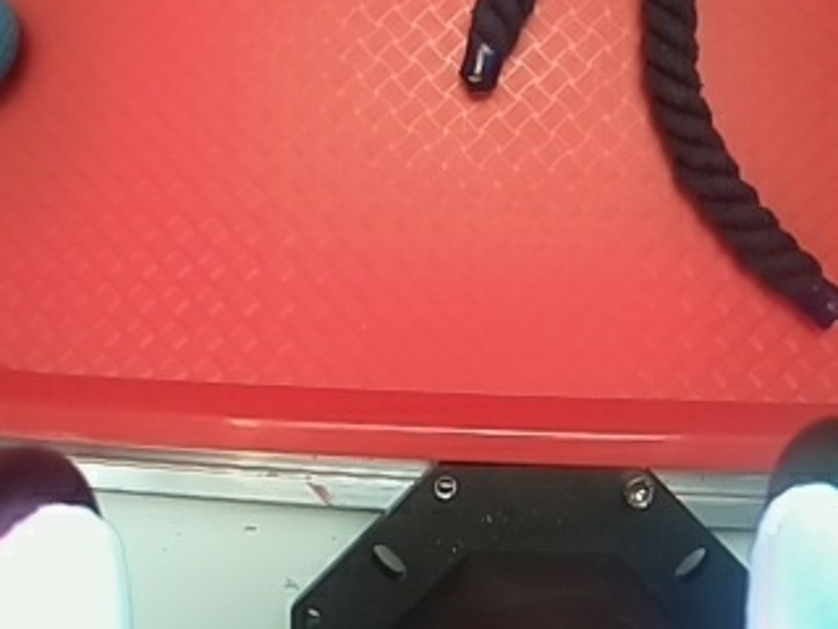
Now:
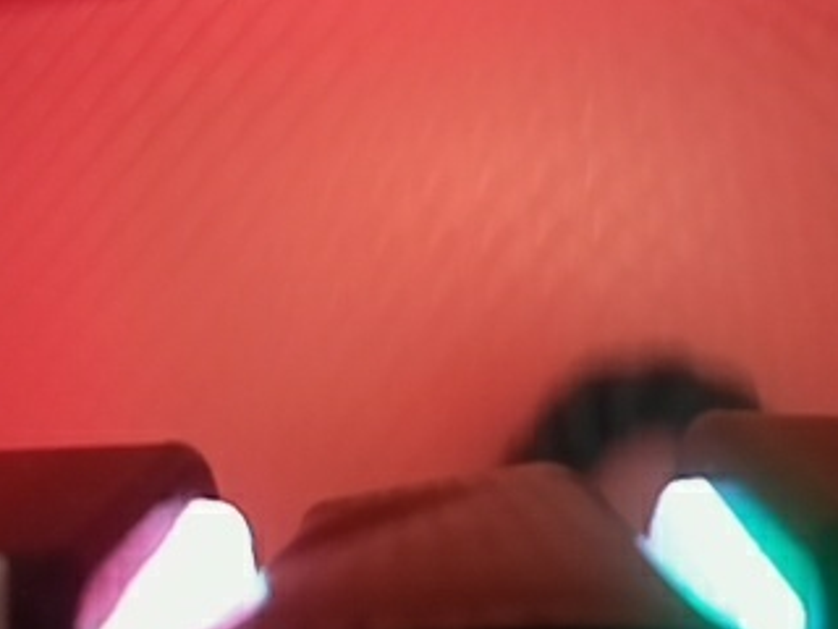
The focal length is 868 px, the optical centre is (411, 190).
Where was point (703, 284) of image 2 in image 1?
out of view
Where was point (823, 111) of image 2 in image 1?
out of view
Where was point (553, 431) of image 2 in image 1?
out of view
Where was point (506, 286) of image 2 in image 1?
out of view
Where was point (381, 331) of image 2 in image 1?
out of view
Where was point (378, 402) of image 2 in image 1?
out of view
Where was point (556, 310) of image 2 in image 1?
out of view
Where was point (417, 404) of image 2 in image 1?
out of view
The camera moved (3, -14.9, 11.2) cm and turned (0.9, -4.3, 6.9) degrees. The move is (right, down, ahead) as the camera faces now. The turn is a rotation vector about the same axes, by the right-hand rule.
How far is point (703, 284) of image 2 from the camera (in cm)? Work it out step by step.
Match in image 1: out of view, so can't triangulate
Estimated depth ~ 18.6 cm
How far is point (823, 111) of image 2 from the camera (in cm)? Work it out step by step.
Match in image 1: out of view, so can't triangulate
Estimated depth ~ 18.6 cm
